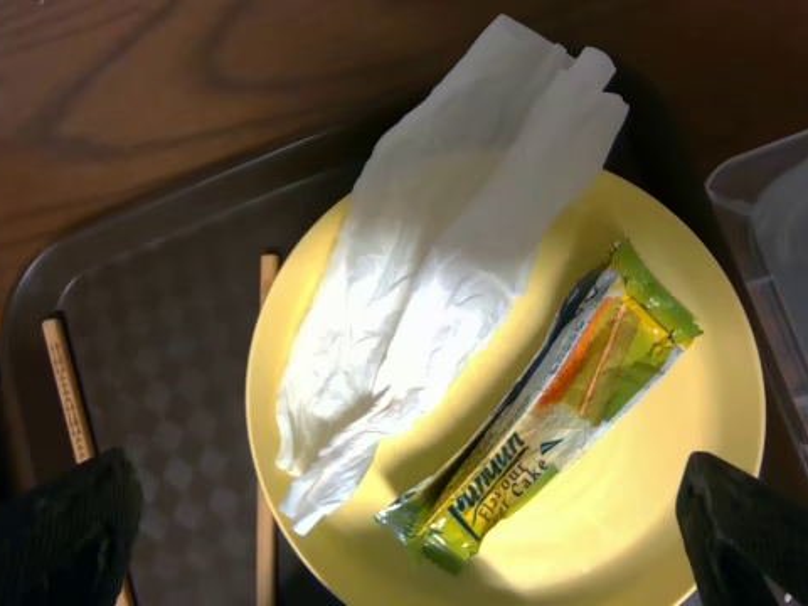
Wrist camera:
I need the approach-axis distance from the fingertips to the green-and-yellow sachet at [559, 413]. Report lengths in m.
0.093
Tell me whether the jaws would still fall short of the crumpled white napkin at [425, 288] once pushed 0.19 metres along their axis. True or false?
false
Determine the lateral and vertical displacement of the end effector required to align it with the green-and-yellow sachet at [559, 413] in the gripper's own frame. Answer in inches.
right by 2.2, then down by 1.9
